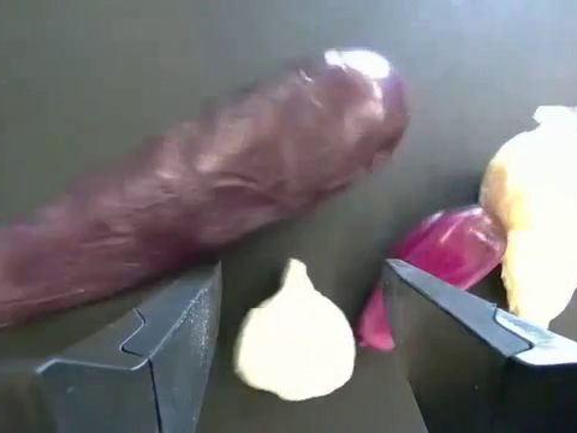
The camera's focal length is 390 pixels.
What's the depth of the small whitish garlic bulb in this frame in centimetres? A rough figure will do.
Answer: The small whitish garlic bulb sits about 11 cm away.
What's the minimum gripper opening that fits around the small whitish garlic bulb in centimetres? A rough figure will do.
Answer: About 4 cm, judging by the image.
